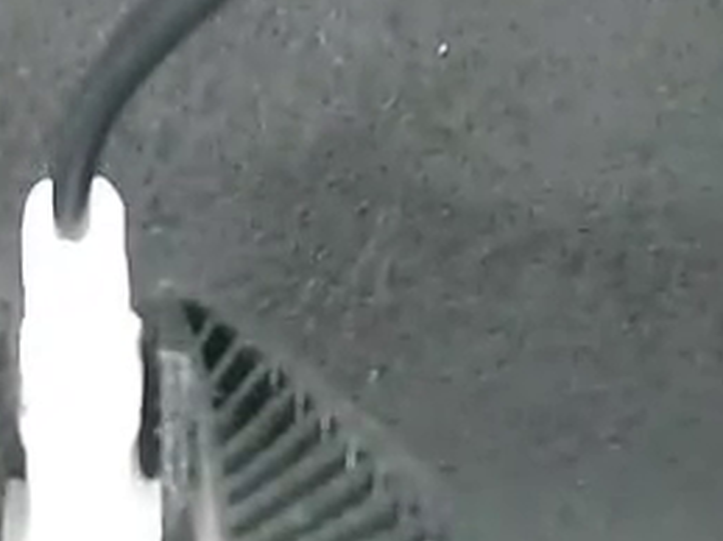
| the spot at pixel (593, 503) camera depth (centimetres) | 17.5 |
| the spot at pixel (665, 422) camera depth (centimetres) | 17.6 |
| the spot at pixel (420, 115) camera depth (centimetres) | 16.9 |
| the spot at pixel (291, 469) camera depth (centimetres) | 10.5 |
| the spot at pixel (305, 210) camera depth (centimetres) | 16.7 |
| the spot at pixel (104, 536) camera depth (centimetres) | 12.6 |
